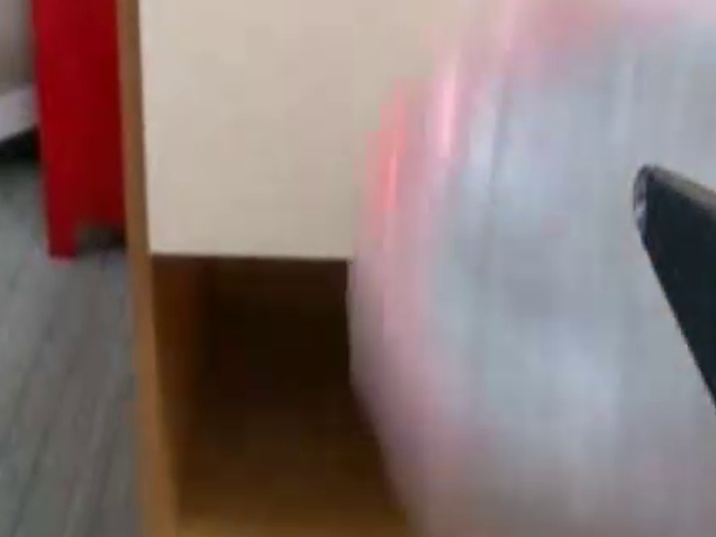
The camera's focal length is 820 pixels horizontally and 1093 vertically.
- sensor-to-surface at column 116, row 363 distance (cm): 80.7
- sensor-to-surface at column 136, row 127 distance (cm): 37.0
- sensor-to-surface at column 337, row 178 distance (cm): 37.8
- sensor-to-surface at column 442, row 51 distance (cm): 36.0
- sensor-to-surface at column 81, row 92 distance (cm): 88.6
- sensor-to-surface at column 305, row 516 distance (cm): 58.8
